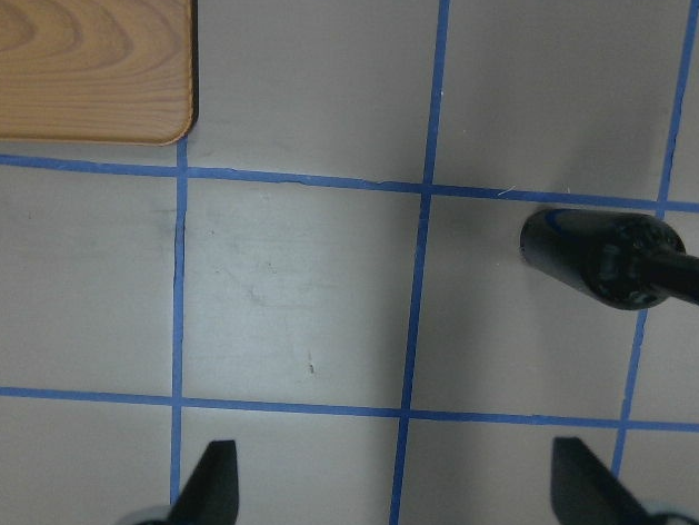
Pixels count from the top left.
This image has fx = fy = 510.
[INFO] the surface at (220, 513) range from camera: 5.1 inches
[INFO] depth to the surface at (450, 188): 20.2 inches
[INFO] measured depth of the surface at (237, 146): 19.7 inches
